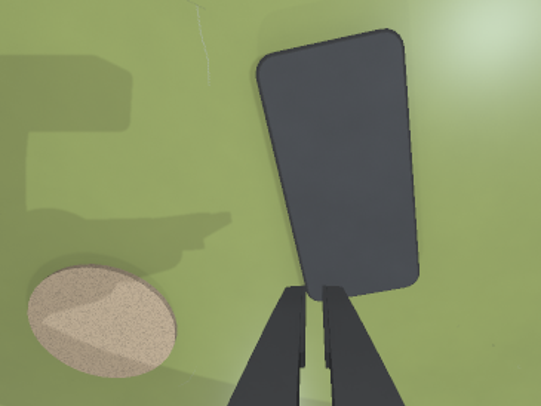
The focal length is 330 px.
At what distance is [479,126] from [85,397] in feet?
1.11

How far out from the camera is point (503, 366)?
237 mm

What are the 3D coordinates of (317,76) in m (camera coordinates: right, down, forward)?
(0.024, -0.062, 0.161)

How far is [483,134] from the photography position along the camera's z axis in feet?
0.57

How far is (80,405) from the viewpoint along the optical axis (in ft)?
0.91

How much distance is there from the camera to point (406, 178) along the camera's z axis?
0.581ft

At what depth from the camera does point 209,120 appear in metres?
0.18

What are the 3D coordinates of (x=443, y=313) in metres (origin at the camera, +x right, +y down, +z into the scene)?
(0.123, 0.077, 0.221)

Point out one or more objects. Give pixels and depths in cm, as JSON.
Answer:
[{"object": "coaster", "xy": [103, 320], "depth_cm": 23.6}, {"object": "phone", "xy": [346, 159], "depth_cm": 17.6}]

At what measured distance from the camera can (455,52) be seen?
0.16 metres

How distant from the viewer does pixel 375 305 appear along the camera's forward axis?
0.729 ft

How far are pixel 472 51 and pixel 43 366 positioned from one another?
0.35 meters

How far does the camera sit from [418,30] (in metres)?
0.16
